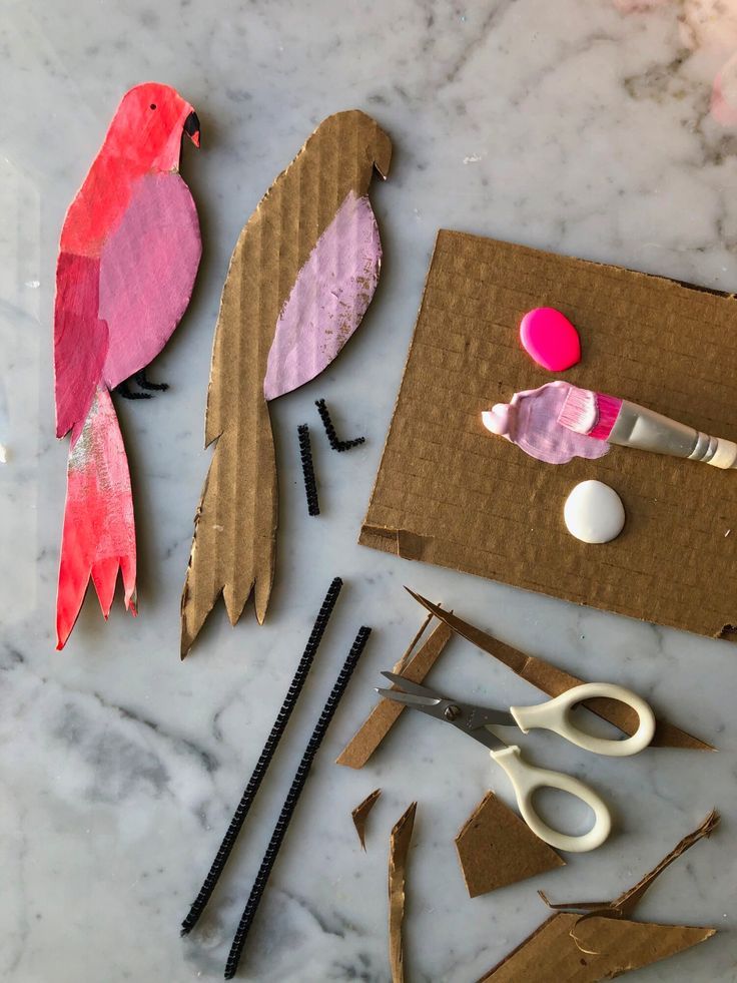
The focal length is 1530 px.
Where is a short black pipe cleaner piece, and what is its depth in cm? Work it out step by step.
Location: (307, 469)
Opposite edges: (301, 423), (314, 514)
Size in the image = √((314 - 301)² + (514 - 423)²) = 92 px
Real size ≈ 4.8 cm
Distance from the camera = focal length · real size / size in the image = 1530 · 4.8 / 92 = 79.8 cm
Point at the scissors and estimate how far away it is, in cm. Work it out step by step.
Location: (547, 722)
Opposite edges: (377, 690), (637, 753)
Size in the image = √((637 - 377)² + (753 - 690)²) = 268 px
Real size ≈ 13.8 cm
Distance from the camera = focal length · real size / size in the image = 1530 · 13.8 / 268 = 78.8 cm
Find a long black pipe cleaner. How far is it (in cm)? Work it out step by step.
Location: (262, 761)
Opposite edges: (187, 932), (340, 580)
Size in the image = √((340 - 187)² + (932 - 580)²) = 384 px
Real size ≈ 20.0 cm
Distance from the camera = focal length · real size / size in the image = 1530 · 20.0 / 384 = 79.7 cm
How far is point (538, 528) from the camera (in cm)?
79.2
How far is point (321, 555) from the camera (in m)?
0.81
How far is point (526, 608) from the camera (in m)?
0.80
